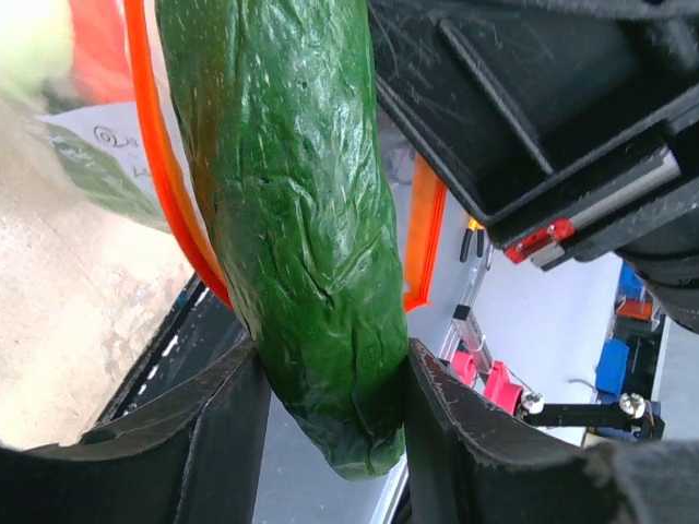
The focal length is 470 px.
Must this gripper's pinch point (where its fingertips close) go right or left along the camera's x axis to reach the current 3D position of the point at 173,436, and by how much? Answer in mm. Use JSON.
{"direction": "left", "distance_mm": 23}

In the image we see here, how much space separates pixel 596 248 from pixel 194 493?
4.67 inches

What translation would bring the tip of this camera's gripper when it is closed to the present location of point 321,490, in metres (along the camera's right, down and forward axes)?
(-0.031, 0.261, 0.438)

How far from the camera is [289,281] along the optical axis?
0.100 meters

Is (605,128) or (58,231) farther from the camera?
(58,231)

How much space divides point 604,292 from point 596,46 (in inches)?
104.76

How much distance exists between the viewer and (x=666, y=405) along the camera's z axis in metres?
2.434

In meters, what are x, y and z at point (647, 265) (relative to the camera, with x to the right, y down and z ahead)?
(0.107, 0.001, 0.166)

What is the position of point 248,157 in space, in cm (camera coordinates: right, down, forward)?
(-1.9, -2.0, 8.9)

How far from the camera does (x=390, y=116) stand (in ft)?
0.419

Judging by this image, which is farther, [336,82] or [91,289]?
[91,289]

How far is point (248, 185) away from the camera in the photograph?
0.091m

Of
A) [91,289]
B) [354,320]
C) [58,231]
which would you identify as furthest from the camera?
[91,289]

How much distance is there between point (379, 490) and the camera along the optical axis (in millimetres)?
734

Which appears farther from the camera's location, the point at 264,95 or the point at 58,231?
the point at 58,231

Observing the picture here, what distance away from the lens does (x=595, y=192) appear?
0.398 feet

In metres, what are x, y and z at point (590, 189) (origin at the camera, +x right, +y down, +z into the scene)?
(0.063, -0.019, 0.122)

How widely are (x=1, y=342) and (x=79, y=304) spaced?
0.046 m

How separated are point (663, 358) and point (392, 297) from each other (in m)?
2.999

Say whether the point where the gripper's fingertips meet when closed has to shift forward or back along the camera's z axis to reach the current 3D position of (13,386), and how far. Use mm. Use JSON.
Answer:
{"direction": "forward", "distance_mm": 134}

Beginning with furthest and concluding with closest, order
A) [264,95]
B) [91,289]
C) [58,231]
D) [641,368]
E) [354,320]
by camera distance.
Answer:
[641,368]
[91,289]
[58,231]
[354,320]
[264,95]

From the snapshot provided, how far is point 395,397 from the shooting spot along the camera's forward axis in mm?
123

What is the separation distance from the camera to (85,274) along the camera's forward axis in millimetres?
307

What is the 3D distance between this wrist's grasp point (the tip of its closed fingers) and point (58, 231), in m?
0.228

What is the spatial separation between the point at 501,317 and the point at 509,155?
2486 millimetres

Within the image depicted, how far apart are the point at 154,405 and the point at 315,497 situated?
21.76 inches

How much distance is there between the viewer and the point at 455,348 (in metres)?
0.912
